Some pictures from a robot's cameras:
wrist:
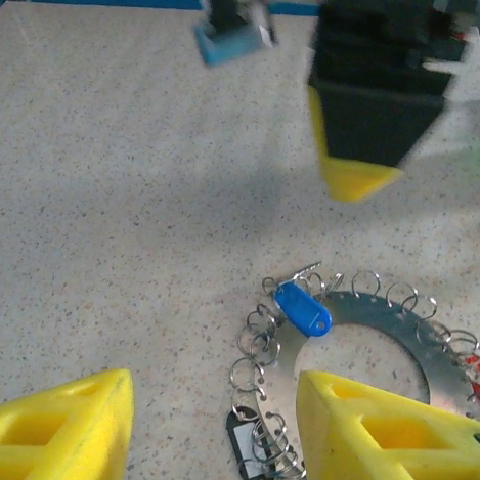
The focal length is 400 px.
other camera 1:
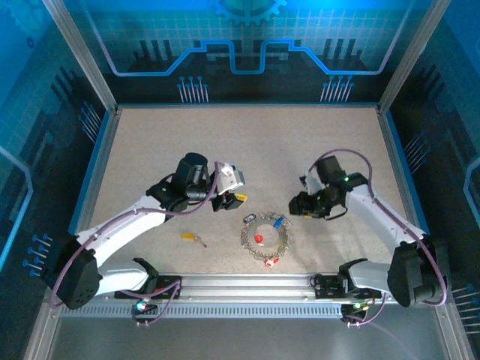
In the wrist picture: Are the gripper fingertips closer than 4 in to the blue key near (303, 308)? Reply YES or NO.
NO
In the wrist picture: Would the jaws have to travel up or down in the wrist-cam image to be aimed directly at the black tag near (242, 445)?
down
